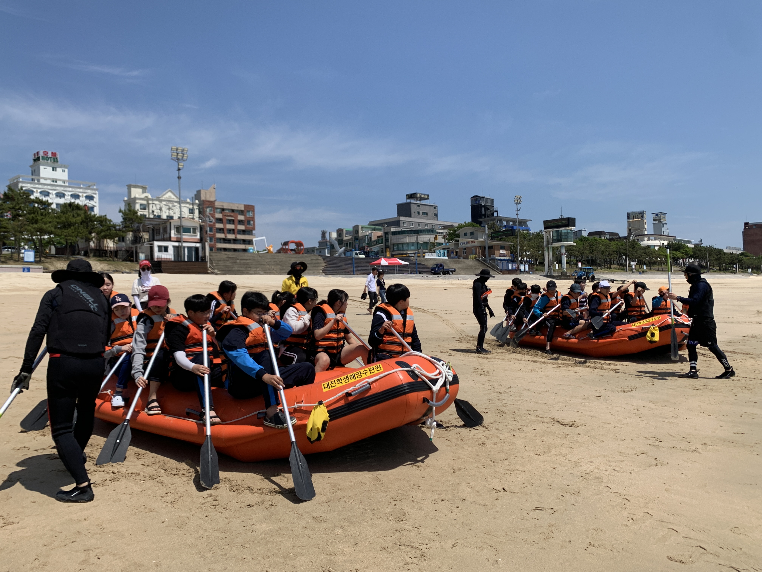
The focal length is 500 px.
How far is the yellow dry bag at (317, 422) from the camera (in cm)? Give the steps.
Edges: (323, 404), (311, 443)
Physical size ≈ 34.4 cm
Apparent size = sqrt((323 - 311)^2 + (443 - 404)^2) = 41 px
Distance = focal length * physical size / apparent size = 500 * 34.4 / 41 = 419.5 cm
